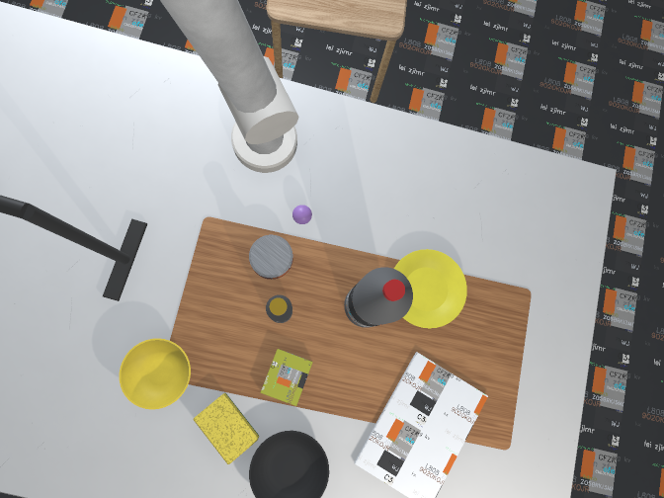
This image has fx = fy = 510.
the bowl at (x=289, y=467) distance from viewpoint (millimeters):
955
the ball at (x=301, y=214) distance from viewpoint (millimeters):
1009
the spot at (x=115, y=288) distance from viewpoint (millimeters):
986
